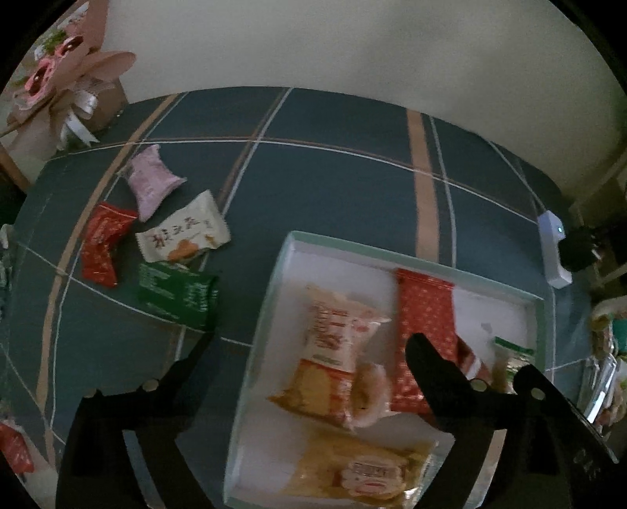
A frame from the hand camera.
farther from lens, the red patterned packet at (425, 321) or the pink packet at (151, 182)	The pink packet.
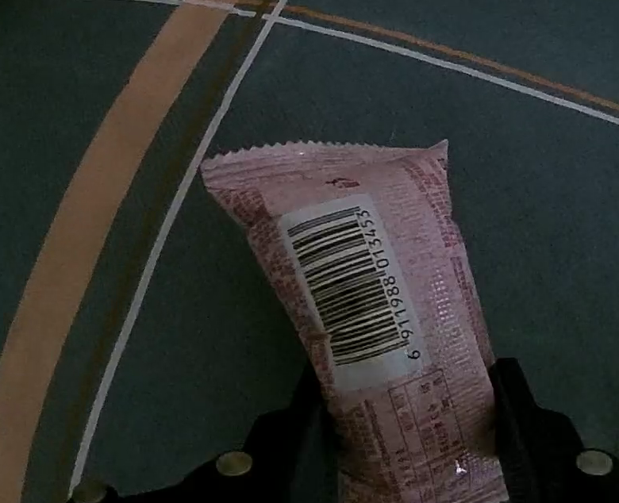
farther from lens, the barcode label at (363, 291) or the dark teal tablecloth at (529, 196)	The dark teal tablecloth.
